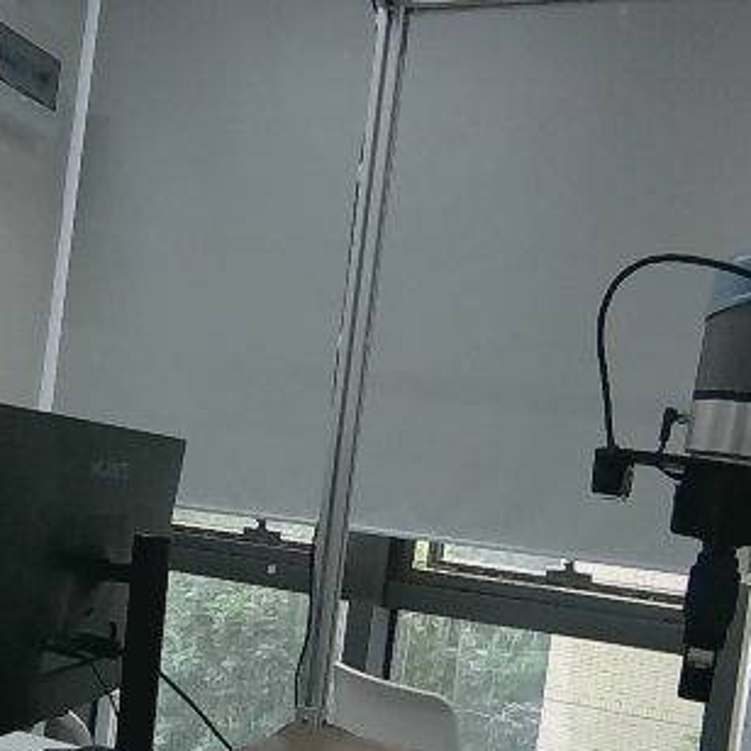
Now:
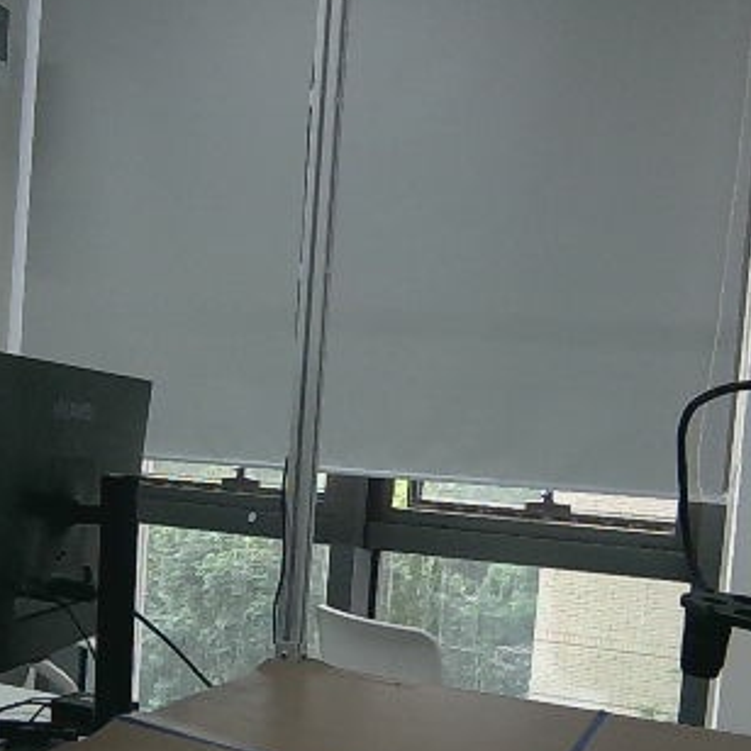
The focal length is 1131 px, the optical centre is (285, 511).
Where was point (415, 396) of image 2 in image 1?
[442, 459]
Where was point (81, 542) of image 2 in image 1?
[110, 599]
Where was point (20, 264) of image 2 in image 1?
[56, 309]
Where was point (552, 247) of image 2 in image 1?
[585, 319]
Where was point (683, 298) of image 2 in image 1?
hidden
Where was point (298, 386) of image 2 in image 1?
[332, 452]
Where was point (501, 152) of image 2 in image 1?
[538, 223]
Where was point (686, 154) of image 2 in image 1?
[722, 235]
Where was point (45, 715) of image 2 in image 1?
out of view
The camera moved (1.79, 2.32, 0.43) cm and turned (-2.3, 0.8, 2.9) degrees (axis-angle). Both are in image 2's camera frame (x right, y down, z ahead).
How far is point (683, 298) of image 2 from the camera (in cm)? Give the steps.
Same point in image 1: hidden, so can't triangulate
Depth ≈ 234.5 cm
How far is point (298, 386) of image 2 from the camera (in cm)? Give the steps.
Same point in image 1: (332, 452)
Lens distortion: small
With the camera's turn undone = (332, 452) rotated by (2.3, -0.8, -2.9) degrees = (312, 405)
Parallax in y = 405 - 386 = 19 px
Pixels from centre = 405 - 511 = -106 px
Depth = (focal length * move down - pixels from centre * move ahead) / parallax = (1131 * 2.32 - (-106) * 0.43) / 19 = (2623.92 - (-45.58)) / 19 = 2669.5 / 19 = 140.5 cm
